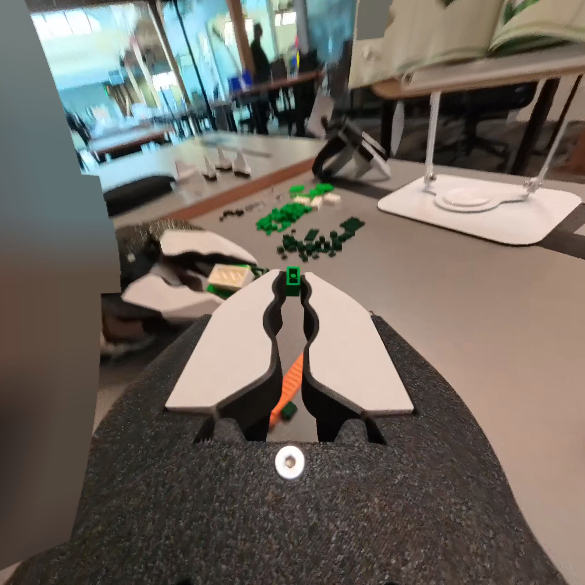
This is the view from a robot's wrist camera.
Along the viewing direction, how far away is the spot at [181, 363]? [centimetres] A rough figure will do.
Around 7 centimetres.
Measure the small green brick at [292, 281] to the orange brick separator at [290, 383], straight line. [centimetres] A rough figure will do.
They're about 11 centimetres apart.
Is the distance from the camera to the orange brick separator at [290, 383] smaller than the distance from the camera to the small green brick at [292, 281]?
no
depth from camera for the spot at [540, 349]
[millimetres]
195 millimetres from the camera.
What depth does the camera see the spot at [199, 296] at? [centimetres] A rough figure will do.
Around 18 centimetres.
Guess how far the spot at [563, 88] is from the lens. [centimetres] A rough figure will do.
The spot at [563, 88] sits about 235 centimetres away.
